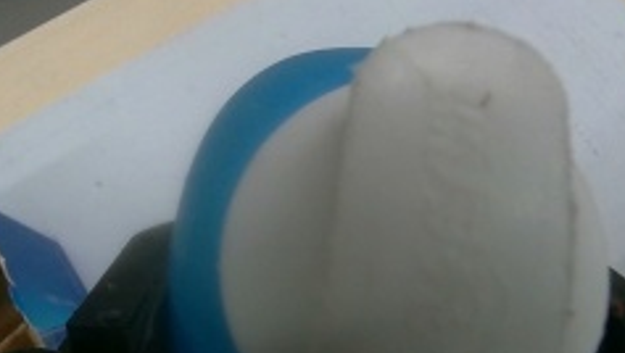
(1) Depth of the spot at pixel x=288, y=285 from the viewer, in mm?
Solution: Its depth is about 62 mm.
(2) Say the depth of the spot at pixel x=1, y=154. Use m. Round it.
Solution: Roughly 0.51 m.
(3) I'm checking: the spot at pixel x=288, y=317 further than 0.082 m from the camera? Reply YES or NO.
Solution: NO
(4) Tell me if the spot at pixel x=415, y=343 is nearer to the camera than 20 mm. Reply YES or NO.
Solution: NO
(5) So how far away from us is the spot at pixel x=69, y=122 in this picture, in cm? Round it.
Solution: 52 cm, roughly.
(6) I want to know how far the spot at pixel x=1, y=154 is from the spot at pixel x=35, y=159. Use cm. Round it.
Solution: roughly 3 cm
